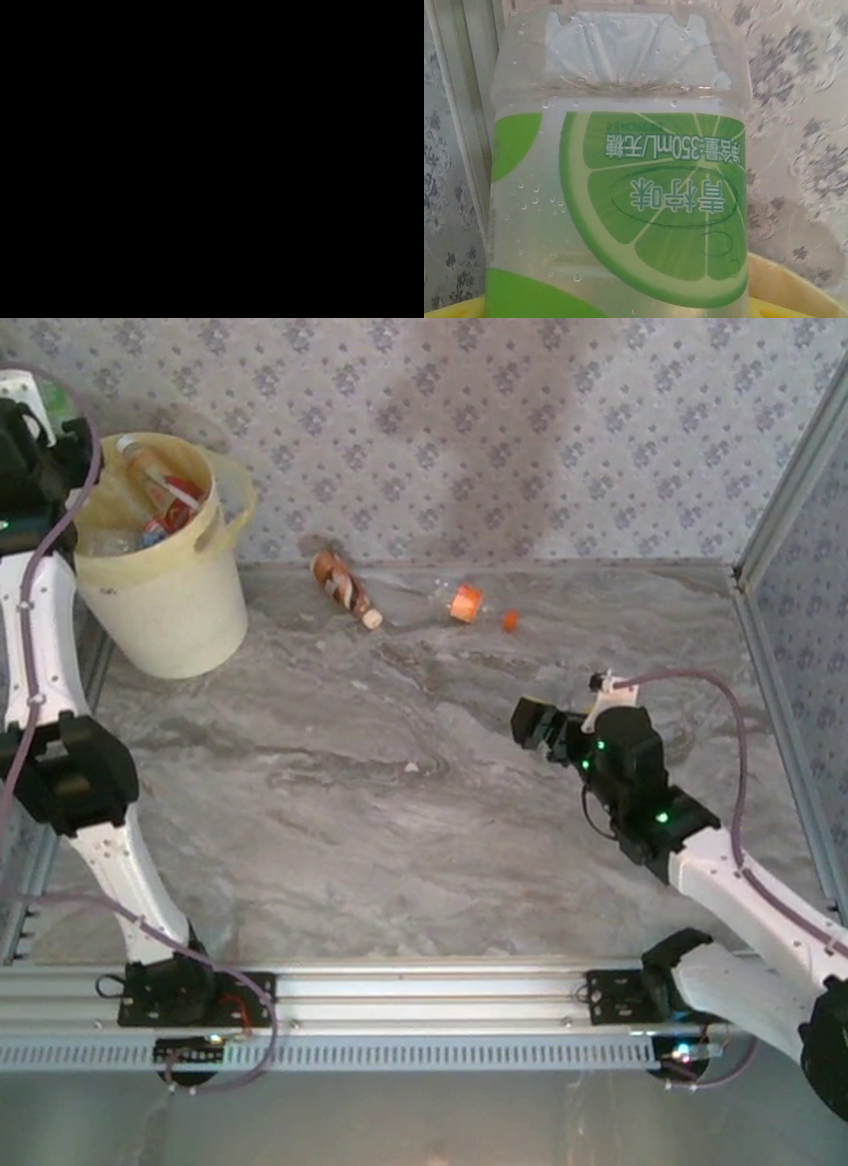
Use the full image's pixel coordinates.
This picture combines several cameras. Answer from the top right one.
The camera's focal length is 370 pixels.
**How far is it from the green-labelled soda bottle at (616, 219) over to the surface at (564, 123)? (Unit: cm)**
about 2.1 centimeters

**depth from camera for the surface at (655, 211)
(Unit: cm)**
about 6.5 centimeters

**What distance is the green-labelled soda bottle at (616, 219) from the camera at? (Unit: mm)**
about 65 millimeters

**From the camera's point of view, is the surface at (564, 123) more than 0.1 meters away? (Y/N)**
N

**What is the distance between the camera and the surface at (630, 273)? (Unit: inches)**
about 2.5 inches

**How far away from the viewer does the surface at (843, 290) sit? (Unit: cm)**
about 31.9 centimeters

